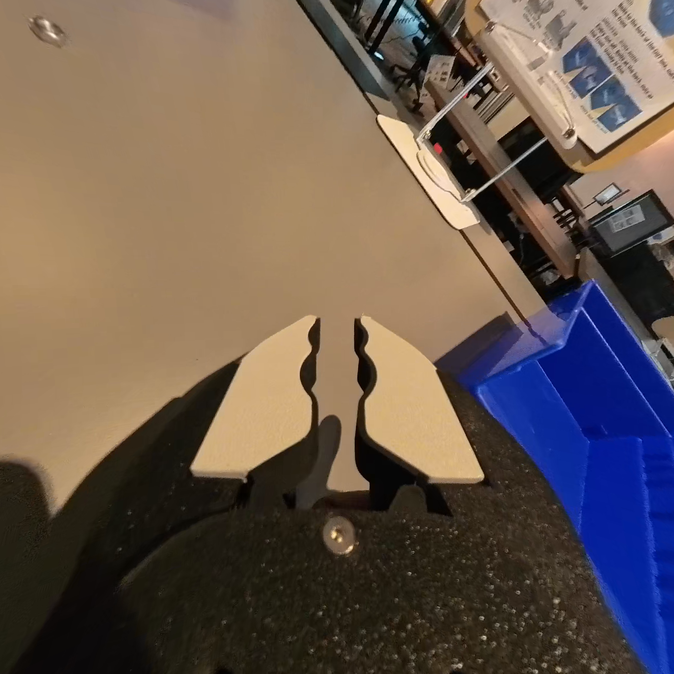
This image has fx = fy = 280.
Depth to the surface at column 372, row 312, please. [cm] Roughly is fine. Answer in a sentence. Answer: Measured from the camera, the surface at column 372, row 312 is 24 cm away.
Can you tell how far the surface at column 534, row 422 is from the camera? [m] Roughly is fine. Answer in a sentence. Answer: In camera coordinates, the surface at column 534, row 422 has a depth of 0.32 m.
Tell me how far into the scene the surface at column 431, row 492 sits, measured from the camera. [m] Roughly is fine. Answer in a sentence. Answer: From the viewpoint of this photo, the surface at column 431, row 492 is 0.06 m away.
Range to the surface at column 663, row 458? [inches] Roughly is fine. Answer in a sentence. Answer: The camera is separated from the surface at column 663, row 458 by 12 in.
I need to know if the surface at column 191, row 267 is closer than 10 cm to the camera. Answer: no
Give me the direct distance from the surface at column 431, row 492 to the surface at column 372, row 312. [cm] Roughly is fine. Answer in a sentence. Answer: The direct distance between the surface at column 431, row 492 and the surface at column 372, row 312 works out to 19 cm.
